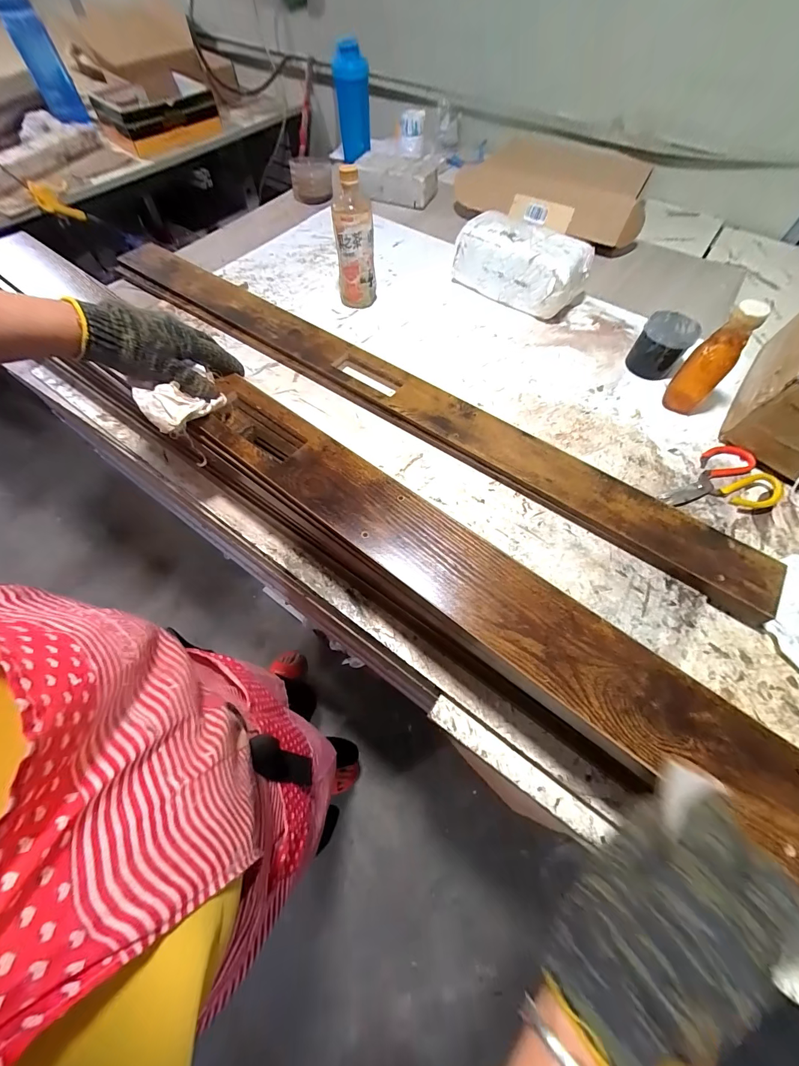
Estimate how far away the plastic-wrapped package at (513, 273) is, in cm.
72.9
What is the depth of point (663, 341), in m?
0.612
